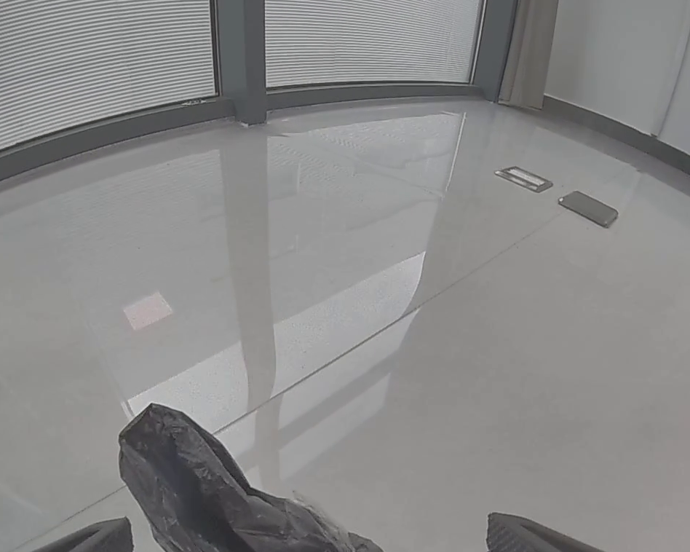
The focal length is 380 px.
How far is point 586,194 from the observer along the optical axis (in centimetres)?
86.1

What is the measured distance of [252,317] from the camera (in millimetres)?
392

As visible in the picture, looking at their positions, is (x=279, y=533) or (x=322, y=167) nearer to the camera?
(x=279, y=533)

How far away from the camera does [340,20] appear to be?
1265 millimetres

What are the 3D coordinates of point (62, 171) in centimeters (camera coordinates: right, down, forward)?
(-65.5, -27.0, 74.4)

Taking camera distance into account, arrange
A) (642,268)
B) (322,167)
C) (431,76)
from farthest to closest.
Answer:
(431,76) → (322,167) → (642,268)

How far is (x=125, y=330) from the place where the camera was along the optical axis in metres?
0.357

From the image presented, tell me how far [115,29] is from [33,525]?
110.5 cm

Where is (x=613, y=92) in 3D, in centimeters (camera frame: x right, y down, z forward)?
(144.6, -102.3, 174.9)

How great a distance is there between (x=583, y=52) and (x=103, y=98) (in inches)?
88.73

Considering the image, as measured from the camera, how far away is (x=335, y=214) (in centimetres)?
60.9

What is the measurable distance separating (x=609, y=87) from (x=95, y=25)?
2.294 metres

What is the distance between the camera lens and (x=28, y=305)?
372 millimetres

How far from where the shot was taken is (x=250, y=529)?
0.080 meters

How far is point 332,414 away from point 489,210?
1.755ft

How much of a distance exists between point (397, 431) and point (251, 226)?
0.378 meters

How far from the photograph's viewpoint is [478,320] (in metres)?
0.425

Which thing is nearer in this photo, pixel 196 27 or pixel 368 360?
pixel 368 360

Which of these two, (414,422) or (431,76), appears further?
(431,76)

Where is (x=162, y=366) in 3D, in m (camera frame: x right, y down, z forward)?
(-0.172, 0.082, 0.323)

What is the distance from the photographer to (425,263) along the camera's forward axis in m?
0.512

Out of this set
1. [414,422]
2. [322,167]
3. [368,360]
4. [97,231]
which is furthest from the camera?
[322,167]

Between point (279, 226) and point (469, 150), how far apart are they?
701 mm
